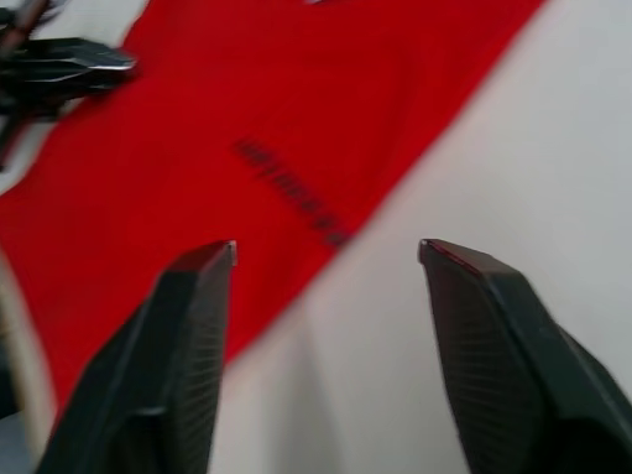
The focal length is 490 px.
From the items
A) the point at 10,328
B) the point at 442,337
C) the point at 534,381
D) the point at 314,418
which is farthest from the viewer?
the point at 10,328

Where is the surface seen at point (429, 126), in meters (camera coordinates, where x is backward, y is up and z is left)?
(-0.159, 0.036, -0.037)

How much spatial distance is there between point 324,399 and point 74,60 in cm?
21.6

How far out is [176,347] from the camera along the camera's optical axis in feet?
0.205

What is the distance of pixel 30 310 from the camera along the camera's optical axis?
21.8cm

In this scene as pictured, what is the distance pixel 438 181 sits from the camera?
15.5cm

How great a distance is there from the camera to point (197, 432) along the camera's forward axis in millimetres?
69

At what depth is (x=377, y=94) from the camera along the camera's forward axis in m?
0.174

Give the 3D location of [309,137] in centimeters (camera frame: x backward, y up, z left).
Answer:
(-18.1, 3.7, 0.2)

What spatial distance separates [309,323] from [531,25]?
0.123m

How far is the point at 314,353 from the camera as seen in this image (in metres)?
0.152

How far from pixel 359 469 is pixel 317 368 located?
0.033m

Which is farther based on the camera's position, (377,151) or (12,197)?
(12,197)

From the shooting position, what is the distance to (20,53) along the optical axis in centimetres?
25.2

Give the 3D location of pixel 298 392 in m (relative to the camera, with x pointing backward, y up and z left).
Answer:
(-0.150, -0.047, 0.005)

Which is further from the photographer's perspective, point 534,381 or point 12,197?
point 12,197

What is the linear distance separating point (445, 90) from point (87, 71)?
188mm

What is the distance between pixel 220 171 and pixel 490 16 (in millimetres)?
113

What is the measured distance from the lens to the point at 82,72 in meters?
0.248

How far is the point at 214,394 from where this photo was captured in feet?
0.277

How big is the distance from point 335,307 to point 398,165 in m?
0.050

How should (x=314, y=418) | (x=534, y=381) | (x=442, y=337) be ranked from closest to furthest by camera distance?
1. (x=534, y=381)
2. (x=442, y=337)
3. (x=314, y=418)

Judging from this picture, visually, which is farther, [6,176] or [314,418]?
[6,176]
